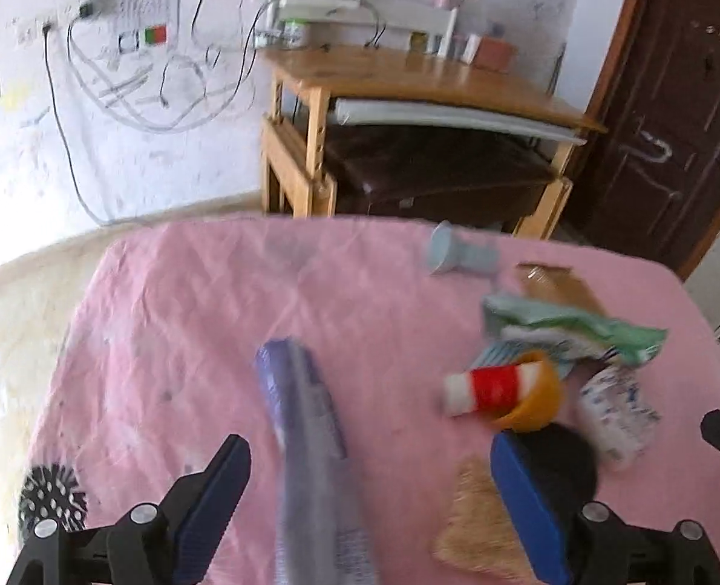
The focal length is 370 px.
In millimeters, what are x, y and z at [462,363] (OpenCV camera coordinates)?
(58, 40, 202)

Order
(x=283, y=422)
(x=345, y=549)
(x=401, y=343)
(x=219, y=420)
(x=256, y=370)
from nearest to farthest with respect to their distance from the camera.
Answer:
(x=345, y=549) → (x=283, y=422) → (x=219, y=420) → (x=256, y=370) → (x=401, y=343)

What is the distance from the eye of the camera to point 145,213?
135.5cm

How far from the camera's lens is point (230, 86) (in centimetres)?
113.1

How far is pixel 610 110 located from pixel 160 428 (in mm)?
2111

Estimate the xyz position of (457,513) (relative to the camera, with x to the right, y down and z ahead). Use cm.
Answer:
(3.7, 8.1, 11.7)

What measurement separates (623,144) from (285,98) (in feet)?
5.125

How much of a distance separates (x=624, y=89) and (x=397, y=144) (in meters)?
1.324

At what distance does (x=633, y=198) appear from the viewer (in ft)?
4.699

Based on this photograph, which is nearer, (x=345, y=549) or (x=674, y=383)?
(x=345, y=549)

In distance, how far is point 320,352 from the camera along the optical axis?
0.193m

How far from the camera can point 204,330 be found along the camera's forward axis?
188 mm

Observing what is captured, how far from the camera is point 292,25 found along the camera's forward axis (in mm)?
1037

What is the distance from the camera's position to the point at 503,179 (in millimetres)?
1127

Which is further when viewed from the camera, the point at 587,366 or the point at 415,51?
the point at 415,51

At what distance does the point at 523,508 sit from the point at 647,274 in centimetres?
36.7

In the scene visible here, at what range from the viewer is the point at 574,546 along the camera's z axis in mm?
54

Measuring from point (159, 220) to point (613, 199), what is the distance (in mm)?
2122

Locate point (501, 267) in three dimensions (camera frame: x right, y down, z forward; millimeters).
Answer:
(108, -21, 272)

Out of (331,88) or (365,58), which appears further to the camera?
(365,58)

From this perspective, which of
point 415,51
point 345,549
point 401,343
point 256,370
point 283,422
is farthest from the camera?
point 415,51

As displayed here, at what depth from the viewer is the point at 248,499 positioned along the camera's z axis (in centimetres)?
13.3

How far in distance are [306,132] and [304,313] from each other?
3.527ft
